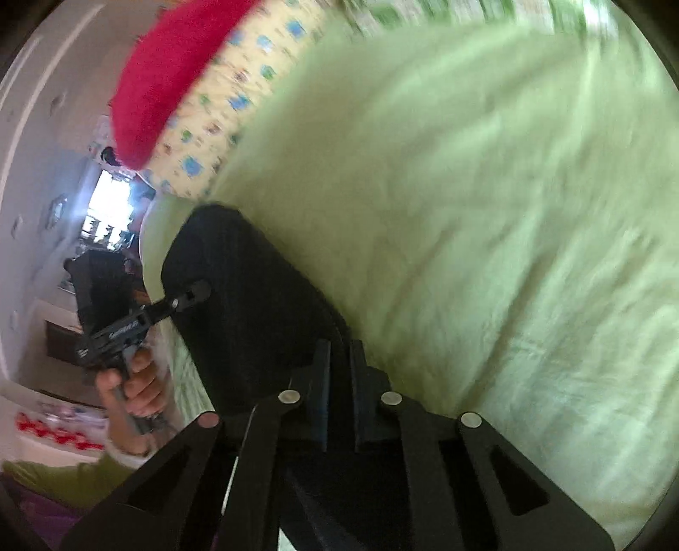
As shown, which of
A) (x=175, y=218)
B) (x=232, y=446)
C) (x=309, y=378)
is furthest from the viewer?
(x=175, y=218)

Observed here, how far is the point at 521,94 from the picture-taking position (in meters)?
0.072

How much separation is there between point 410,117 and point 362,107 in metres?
0.045

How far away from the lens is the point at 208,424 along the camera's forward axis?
64mm

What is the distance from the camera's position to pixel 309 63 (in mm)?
274

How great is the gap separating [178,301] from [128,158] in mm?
389

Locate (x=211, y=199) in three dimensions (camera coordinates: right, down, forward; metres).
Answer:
(-0.147, -0.093, 0.271)

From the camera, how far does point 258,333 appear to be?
131mm

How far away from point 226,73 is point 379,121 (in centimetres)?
38.8

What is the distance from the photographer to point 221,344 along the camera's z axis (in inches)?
6.22

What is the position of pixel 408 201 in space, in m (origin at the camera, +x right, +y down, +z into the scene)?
(0.028, -0.030, 0.095)

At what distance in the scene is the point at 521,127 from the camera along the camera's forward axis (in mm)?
70

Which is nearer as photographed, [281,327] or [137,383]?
[281,327]

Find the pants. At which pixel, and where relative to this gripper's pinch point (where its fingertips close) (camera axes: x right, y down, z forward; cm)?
(255,297), offset (-4.6, -2.7, 0.8)

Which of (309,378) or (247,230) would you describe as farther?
(247,230)

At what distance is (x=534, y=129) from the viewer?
66 millimetres

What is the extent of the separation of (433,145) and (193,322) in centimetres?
19.5

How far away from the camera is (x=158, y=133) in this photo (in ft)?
1.099

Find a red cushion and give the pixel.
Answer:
(170,72)
